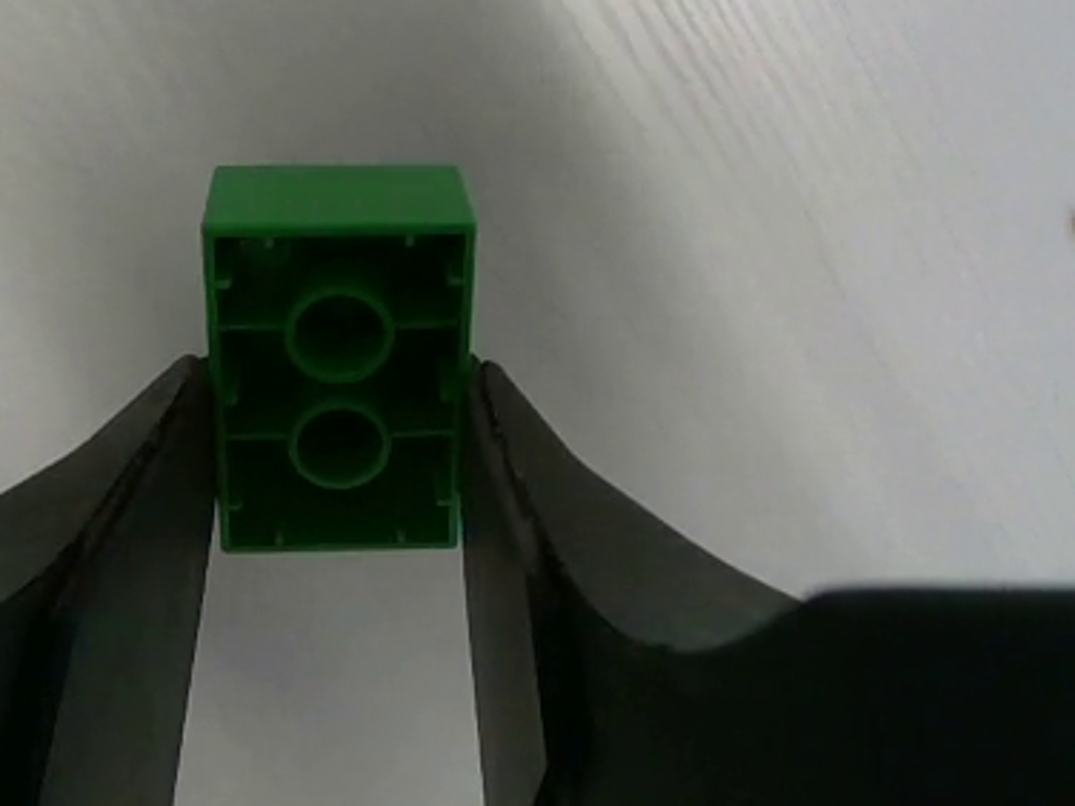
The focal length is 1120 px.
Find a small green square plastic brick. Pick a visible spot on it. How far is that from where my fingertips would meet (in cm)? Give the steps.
Where the fingertips would meet: pixel (342, 387), depth ≈ 14.9 cm
Small green square plastic brick: pixel (335, 261), depth ≈ 13.7 cm
Ahead = object depth - fingertip depth = 13.7 - 14.9 = -1.2 cm
Right of the fingertips ≈ 0.0 cm
Down from the fingertips ≈ -1.7 cm
Distance = √(ahead² + right² + down²) = √((-1.2)² + 0.0² + (-1.7)²) = 2.1 cm
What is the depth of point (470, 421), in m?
0.129
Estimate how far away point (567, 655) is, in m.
0.068
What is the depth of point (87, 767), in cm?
8.1
